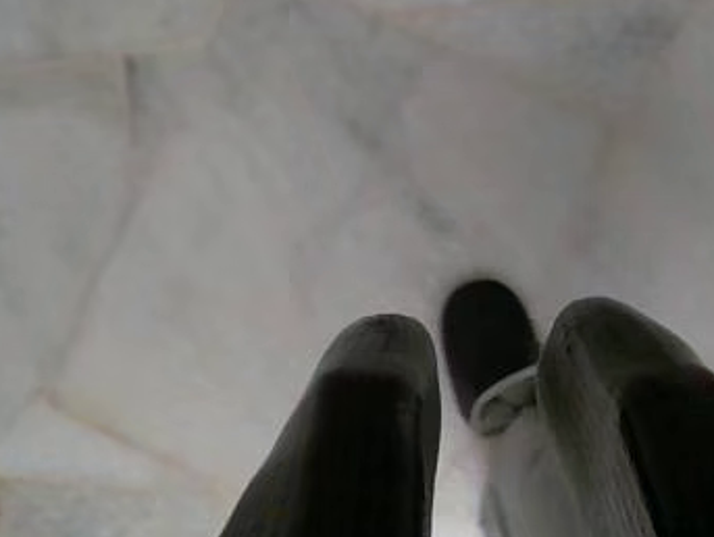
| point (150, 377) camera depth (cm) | 70.3 |
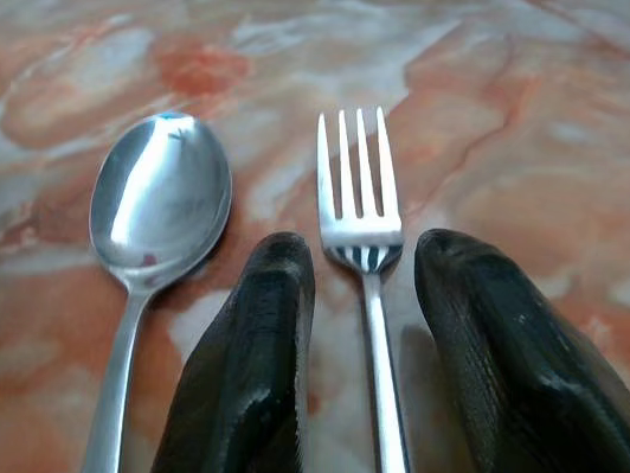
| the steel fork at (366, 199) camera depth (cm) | 14.1 |
